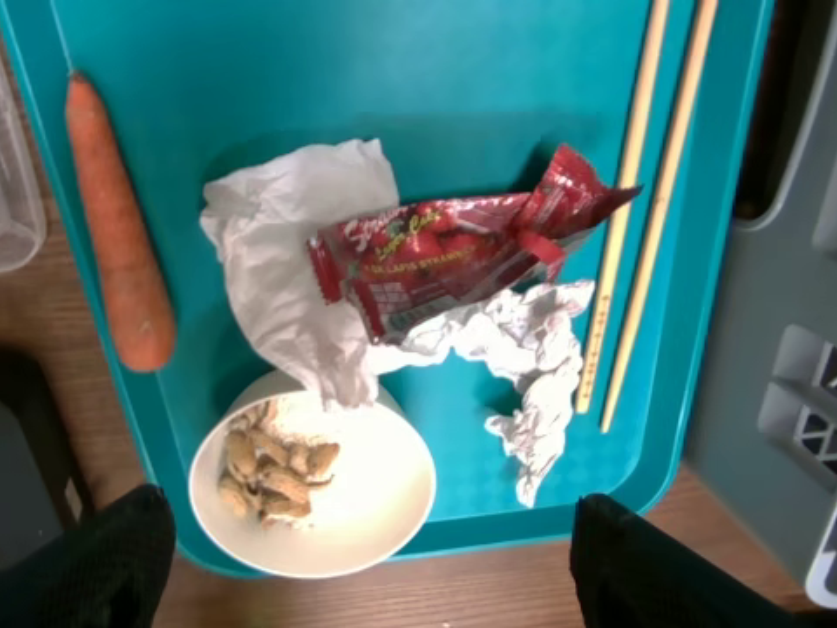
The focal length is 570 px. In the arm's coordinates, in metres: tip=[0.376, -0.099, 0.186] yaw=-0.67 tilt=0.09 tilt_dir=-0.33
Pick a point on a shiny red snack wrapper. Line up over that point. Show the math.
Shiny red snack wrapper: at (414, 260)
Going straight down, the gripper lands at: (342, 253)
Gap right in the picture ≈ 0.030 m
Gap up in the picture ≈ -0.007 m
Picture right, in the arm's axes = (cos(yaw), sin(yaw)) = (cos(-0.67), sin(-0.67)) = (0.784, -0.621)
Picture up, in the arm's axes = (-sin(yaw), cos(yaw)) = (0.621, 0.784)
Move = gap right × picture right + gap up × picture up = 0.030 × (0.784, -0.621) + (-0.007) × (0.621, 0.784) = (0.019, -0.024) m
New position = tip + move = (0.376, -0.099) + (0.019, -0.024) = (0.395, -0.123) m
Distance to move = √(0.019² + (-0.024)²) = 0.031 m
Already lined up (within 0.02 m)? 0.031 ≥ 0.02, so no
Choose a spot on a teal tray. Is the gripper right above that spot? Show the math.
Teal tray: at (480, 81)
Going straight down, the gripper lands at: (342, 253)
Gap right in the picture ≈ 0.061 m
Gap up in the picture ≈ 0.062 m
Picture right, in the arm's axes = (cos(yaw), sin(yaw)) = (cos(-0.67), sin(-0.67)) = (0.784, -0.621)
Picture up, in the arm's axes = (-sin(yaw), cos(yaw)) = (0.621, 0.784)
Move = gap right × picture right + gap up × picture up = 0.061 × (0.784, -0.621) + 0.062 × (0.621, 0.784) = (0.086, 0.011) m
New position = tip + move = (0.376, -0.099) + (0.086, 0.011) = (0.462, -0.088) m
Distance to move = √(0.086² + 0.011²) = 0.087 m
Lined up (within 0.02 m)? 0.087 ≥ 0.02, so no
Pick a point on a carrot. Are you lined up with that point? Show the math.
Carrot: at (135, 293)
Going straight down, the gripper lands at: (342, 253)
Gap right in the picture ≈ -0.090 m
Gap up in the picture ≈ -0.024 m
Picture right, in the arm's axes = (cos(yaw), sin(yaw)) = (cos(-0.67), sin(-0.67)) = (0.784, -0.621)
Picture up, in the arm's axes = (-sin(yaw), cos(yaw)) = (0.621, 0.784)
Move = gap right × picture right + gap up × picture up = -0.090 × (0.784, -0.621) + (-0.024) × (0.621, 0.784) = (-0.085, 0.037) m
New position = tip + move = (0.376, -0.099) + (-0.085, 0.037) = (0.291, -0.062) m
Distance to move = √((-0.085)² + 0.037²) = 0.093 m
Lined up (within 0.02 m)? 0.093 ≥ 0.02, so no
